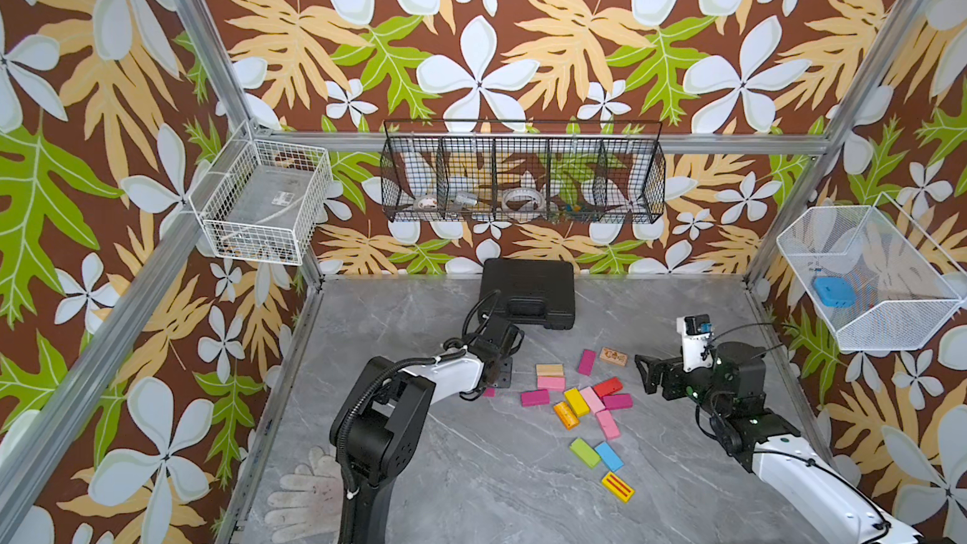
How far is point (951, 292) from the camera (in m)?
0.683
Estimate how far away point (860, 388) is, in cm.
87.8
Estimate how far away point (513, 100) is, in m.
0.894
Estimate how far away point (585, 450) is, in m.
0.914
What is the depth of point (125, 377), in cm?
64.4
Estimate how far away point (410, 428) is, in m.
0.548
